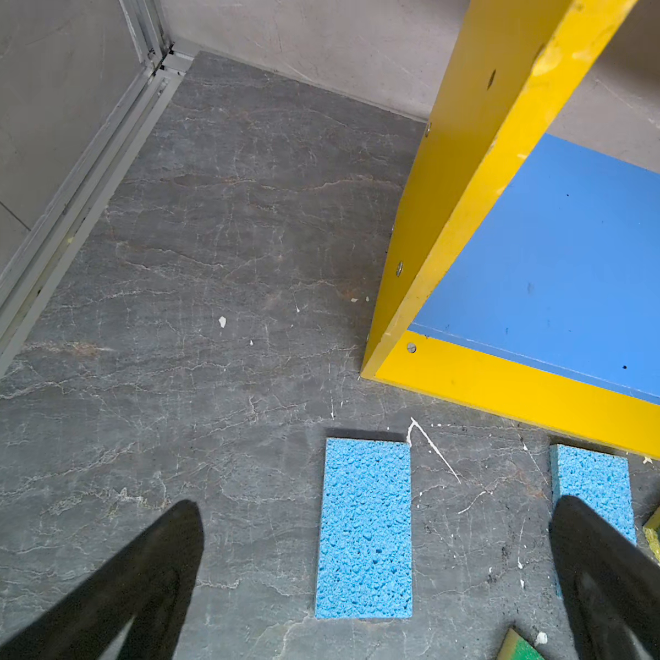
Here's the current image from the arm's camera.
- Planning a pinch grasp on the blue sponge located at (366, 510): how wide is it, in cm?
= 7.4
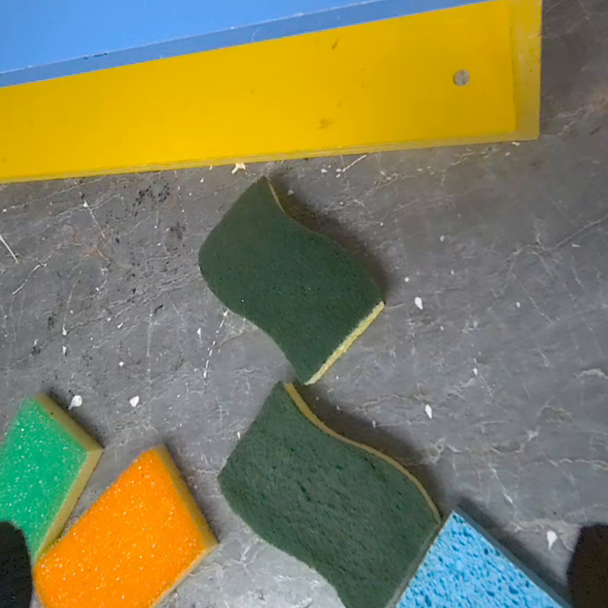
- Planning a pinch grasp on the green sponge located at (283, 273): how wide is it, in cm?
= 6.7
